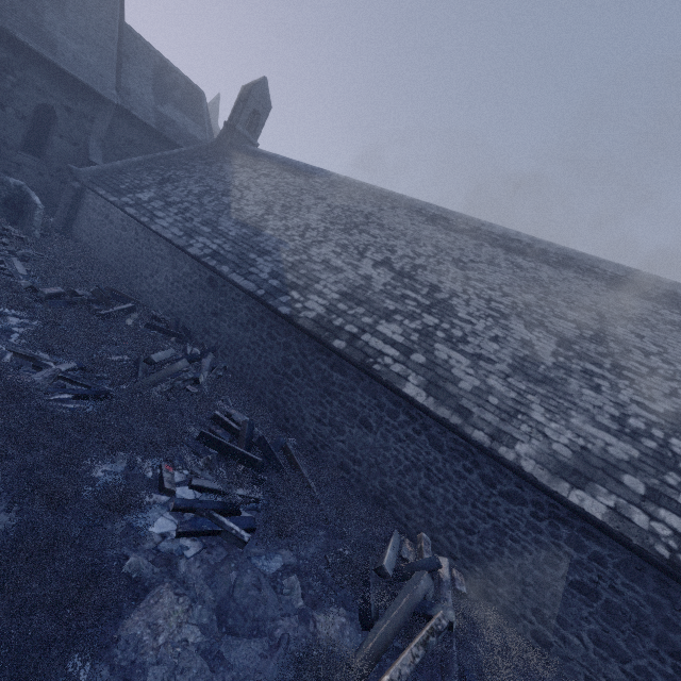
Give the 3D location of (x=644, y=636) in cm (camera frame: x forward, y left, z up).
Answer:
(528, -471, -459)

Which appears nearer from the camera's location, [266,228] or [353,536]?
[353,536]

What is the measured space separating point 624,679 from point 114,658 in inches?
287

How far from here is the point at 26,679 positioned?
2.82 m

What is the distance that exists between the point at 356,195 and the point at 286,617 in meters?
15.3

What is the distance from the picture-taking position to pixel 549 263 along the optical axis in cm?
1173

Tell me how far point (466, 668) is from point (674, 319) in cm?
1026

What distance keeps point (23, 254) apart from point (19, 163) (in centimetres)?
880

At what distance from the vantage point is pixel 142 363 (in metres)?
8.34

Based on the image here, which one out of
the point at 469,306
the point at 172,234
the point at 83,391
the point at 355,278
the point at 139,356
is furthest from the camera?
the point at 172,234

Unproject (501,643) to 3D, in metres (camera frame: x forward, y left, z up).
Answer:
(5.75, -2.72, -5.12)

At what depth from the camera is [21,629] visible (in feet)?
10.1

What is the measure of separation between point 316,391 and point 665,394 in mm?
7882

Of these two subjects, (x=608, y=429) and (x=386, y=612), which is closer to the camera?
(x=386, y=612)

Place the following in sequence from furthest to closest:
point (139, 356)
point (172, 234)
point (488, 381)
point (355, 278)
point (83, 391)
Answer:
point (172, 234) > point (355, 278) > point (139, 356) > point (488, 381) > point (83, 391)

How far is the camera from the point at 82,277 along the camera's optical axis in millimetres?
12023

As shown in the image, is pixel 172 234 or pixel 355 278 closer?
pixel 355 278

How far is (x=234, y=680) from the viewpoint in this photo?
369 cm

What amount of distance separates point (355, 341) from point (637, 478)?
603cm

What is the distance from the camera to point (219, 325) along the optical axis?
35.7ft

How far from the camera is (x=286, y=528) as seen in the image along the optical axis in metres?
5.84

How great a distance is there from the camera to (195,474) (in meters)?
6.05

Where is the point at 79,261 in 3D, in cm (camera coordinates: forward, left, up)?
(1305, 1002, 304)
